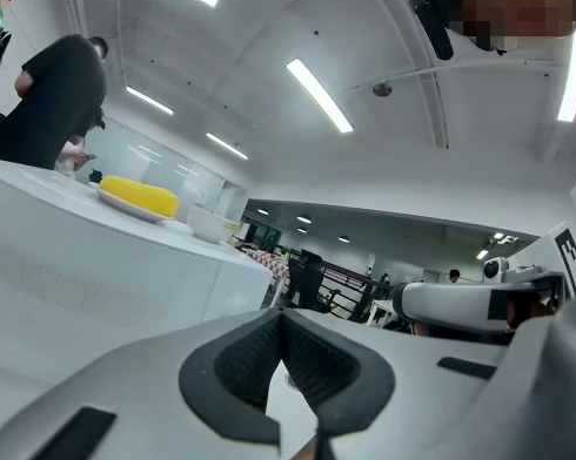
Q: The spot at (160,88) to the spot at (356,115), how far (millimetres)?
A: That's roughly 4721 millimetres.
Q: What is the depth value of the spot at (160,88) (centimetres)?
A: 310.1 centimetres from the camera.
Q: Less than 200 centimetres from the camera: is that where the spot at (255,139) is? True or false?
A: false
